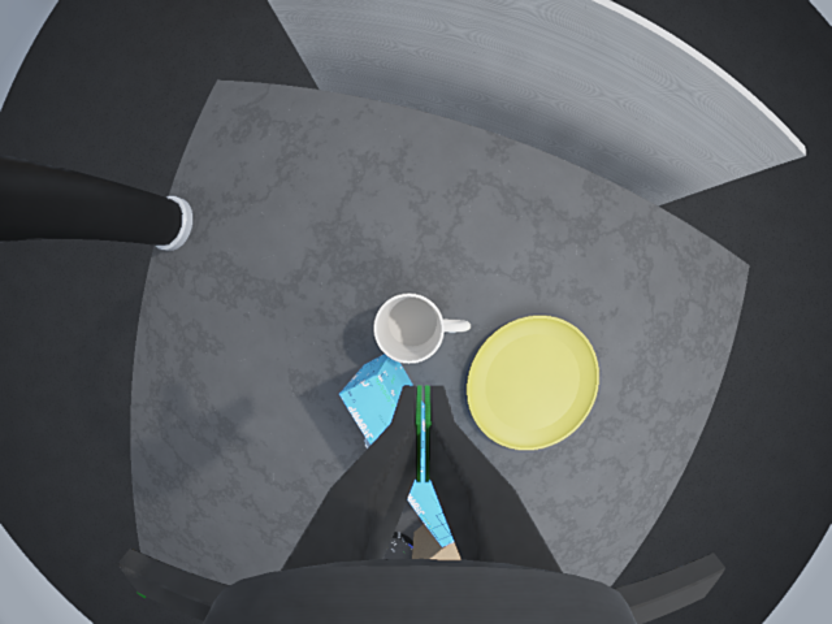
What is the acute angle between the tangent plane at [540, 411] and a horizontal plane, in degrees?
0 degrees
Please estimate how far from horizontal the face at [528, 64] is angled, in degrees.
90 degrees
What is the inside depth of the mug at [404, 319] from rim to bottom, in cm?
8 cm
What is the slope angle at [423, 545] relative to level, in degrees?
90 degrees
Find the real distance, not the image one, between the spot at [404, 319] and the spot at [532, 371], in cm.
19 cm
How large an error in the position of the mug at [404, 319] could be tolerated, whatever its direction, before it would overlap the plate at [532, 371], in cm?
4 cm
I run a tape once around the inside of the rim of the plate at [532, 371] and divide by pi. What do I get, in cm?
19 cm
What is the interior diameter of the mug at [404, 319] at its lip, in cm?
7 cm
